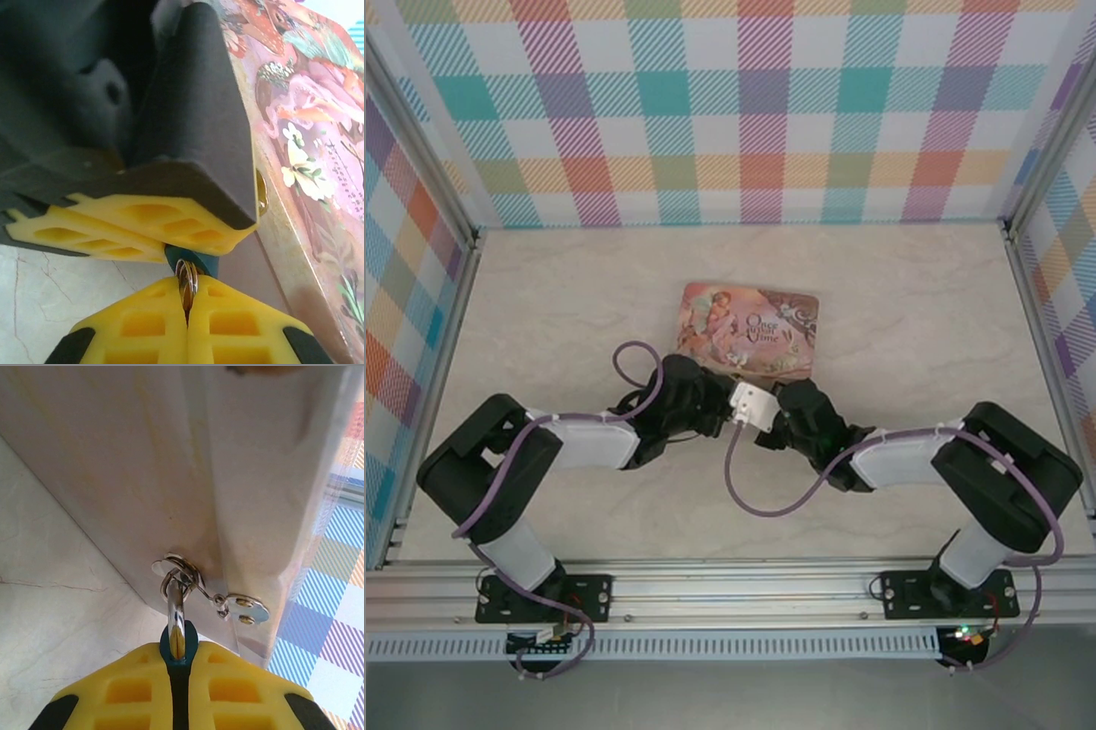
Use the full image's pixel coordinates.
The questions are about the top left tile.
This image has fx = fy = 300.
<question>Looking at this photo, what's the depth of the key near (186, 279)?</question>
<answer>84 mm</answer>
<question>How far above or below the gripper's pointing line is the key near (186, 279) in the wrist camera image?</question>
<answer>11 mm up</answer>
